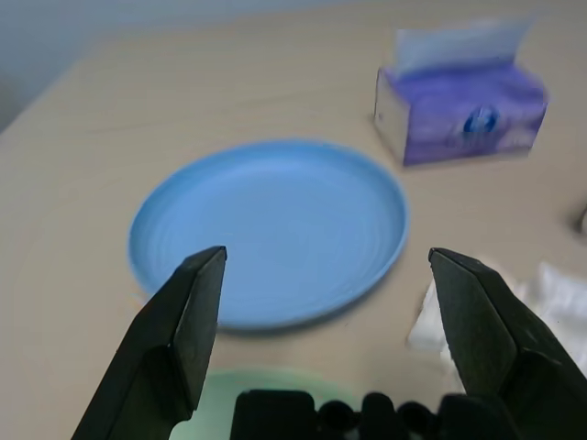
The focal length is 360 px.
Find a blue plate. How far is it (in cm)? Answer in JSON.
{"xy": [308, 217], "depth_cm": 26.4}
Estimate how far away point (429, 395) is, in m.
0.16
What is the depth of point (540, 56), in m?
0.50
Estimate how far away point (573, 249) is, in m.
0.23
